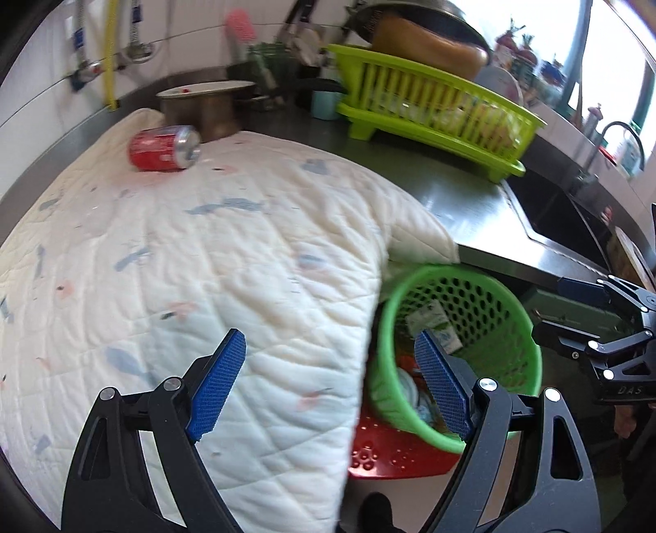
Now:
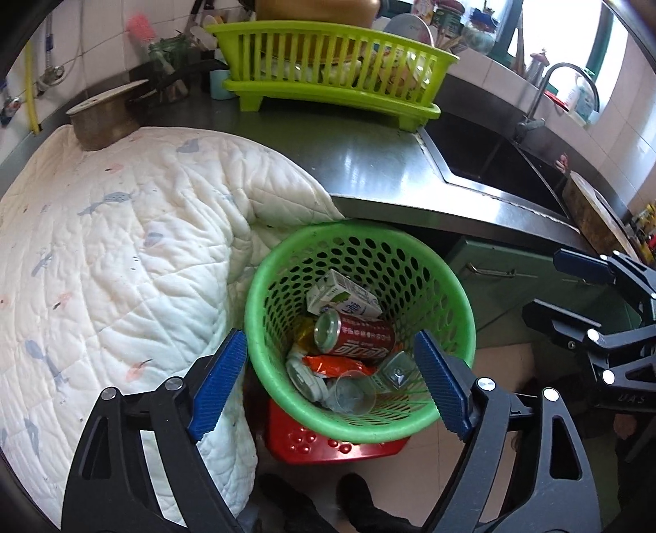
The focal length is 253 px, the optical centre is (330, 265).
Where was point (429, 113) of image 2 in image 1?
[515, 170]
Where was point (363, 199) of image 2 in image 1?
[478, 250]
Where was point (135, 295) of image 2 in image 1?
[304, 321]
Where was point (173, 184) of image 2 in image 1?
[319, 207]
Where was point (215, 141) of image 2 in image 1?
[344, 167]
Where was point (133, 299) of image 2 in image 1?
[303, 325]
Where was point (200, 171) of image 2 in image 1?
[345, 199]
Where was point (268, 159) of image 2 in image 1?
[403, 200]
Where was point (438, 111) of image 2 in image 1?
[522, 169]
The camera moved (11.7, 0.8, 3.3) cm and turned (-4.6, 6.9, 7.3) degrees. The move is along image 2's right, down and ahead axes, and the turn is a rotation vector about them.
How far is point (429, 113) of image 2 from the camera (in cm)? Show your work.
Same point in image 1: (515, 170)
Lens distortion: too large to triangulate
Estimated depth ~ 35.5 cm
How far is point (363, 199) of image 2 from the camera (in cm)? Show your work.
Same point in image 1: (478, 250)
Lens distortion: too large to triangulate
Estimated depth ~ 27.7 cm
